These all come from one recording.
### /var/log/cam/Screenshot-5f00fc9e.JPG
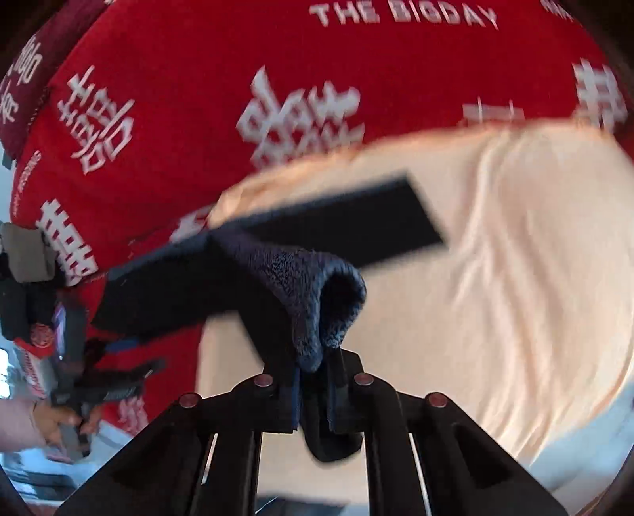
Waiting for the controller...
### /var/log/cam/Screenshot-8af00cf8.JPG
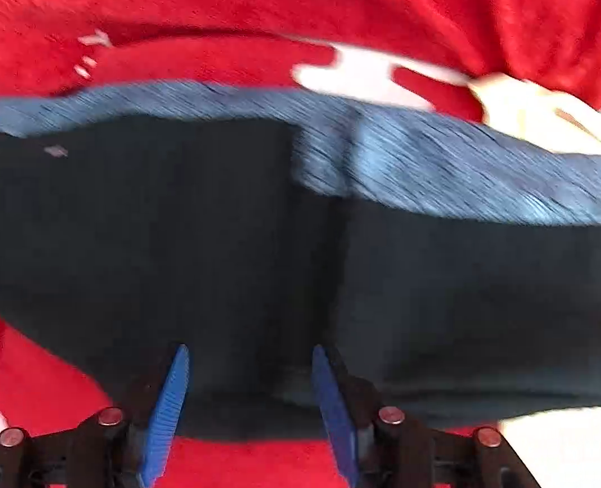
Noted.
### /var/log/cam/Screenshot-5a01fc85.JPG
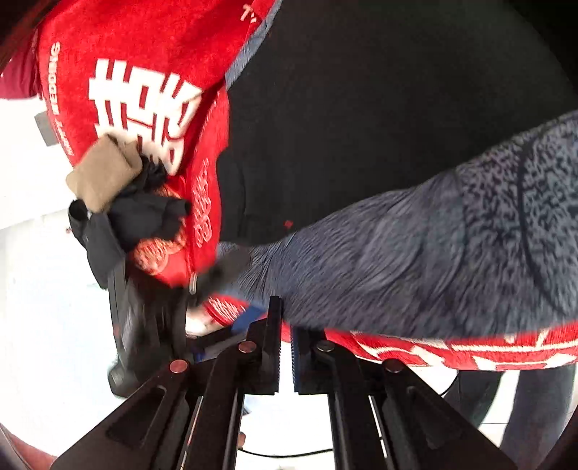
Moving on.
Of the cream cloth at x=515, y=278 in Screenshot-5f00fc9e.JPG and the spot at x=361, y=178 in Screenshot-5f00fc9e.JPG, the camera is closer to the cream cloth at x=515, y=278 in Screenshot-5f00fc9e.JPG.
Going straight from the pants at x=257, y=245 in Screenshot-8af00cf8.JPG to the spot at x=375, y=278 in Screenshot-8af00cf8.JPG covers 6.1 centimeters.
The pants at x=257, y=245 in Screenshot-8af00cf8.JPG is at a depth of 17.3 centimeters.
